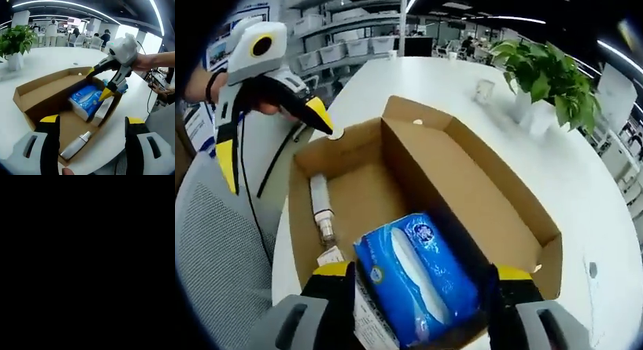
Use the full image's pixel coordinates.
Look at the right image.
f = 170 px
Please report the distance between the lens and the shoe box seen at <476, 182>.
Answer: 22.4 cm
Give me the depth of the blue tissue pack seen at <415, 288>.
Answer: 12.1 cm
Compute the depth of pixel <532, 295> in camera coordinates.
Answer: 4.6 cm
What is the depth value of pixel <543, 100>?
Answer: 30.9 cm
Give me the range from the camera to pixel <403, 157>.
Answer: 21.8 cm
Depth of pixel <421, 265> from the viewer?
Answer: 13.7 cm
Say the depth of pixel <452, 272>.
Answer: 13.4 cm
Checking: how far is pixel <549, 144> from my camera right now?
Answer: 38.8 cm
